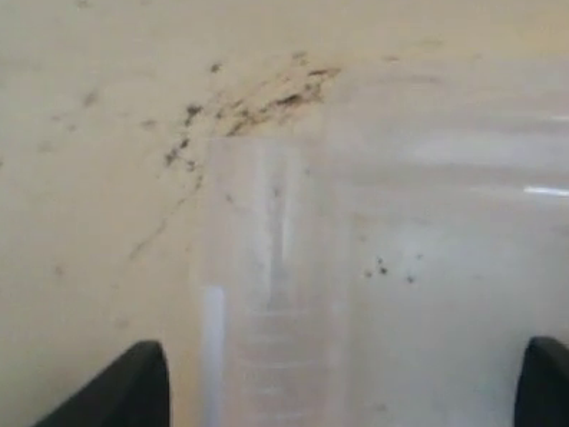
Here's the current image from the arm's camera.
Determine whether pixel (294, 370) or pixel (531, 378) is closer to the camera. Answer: Comparing pixel (294, 370) and pixel (531, 378), the smaller distance from the camera belongs to pixel (531, 378).
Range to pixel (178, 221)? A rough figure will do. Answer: Pixel (178, 221) appears at a camera distance of 13 cm.
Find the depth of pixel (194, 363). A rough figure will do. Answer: By my estimate, pixel (194, 363) is 14 cm from the camera.
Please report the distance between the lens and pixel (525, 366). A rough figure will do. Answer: In this image, the depth of pixel (525, 366) is roughly 11 cm.
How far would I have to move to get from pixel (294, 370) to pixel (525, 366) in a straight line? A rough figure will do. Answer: Measured in 3D, the distance from pixel (294, 370) to pixel (525, 366) is 4 cm.
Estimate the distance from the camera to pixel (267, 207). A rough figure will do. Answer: The distance between the lens and pixel (267, 207) is 13 cm.
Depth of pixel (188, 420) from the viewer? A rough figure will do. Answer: Looking through the camera, pixel (188, 420) is about 14 cm away.
